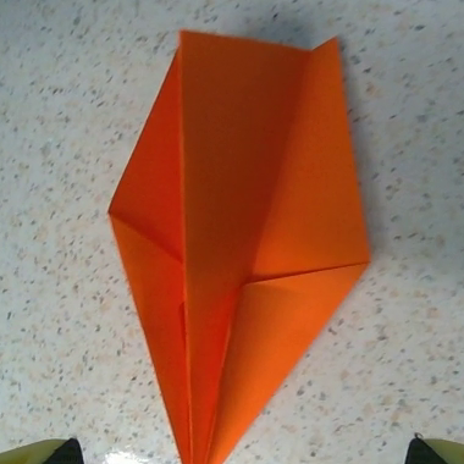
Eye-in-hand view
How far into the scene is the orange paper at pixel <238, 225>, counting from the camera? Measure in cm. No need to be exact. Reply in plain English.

The orange paper at pixel <238, 225> sits 20 centimetres from the camera.

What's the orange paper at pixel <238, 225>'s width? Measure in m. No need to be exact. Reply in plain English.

Side to side, the width of the orange paper at pixel <238, 225> is about 0.10 metres.

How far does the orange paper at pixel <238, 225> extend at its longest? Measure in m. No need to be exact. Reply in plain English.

The estimated length of the orange paper at pixel <238, 225> is 0.15 metres.

